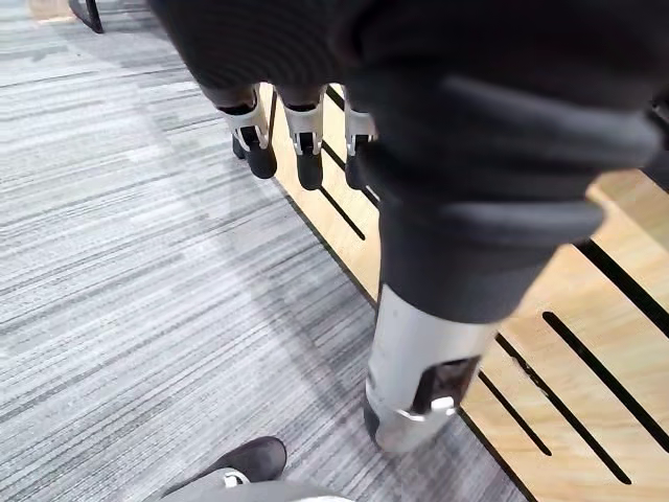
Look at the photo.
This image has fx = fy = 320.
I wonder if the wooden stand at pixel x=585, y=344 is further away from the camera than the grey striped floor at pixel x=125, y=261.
Nope.
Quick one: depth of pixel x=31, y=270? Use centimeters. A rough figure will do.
Approximately 55 cm.
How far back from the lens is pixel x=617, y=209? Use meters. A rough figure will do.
Approximately 0.27 m.
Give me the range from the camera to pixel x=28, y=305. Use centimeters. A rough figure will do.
Approximately 52 cm.
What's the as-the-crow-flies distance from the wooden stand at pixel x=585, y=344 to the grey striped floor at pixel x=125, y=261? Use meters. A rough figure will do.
Approximately 0.73 m.
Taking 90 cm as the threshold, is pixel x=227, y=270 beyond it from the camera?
Nope.
